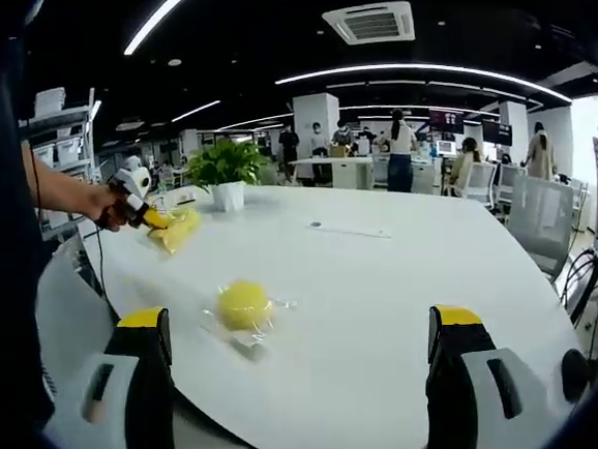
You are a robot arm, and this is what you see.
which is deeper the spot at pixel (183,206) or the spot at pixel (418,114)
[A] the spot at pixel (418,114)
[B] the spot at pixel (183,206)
[A] the spot at pixel (418,114)
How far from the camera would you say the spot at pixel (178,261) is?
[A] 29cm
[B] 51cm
[B] 51cm
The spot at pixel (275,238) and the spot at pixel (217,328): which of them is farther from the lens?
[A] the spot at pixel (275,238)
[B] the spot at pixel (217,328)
[A] the spot at pixel (275,238)
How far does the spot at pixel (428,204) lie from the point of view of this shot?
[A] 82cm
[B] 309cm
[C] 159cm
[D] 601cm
[A] 82cm
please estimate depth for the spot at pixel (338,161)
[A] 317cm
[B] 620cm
[A] 317cm
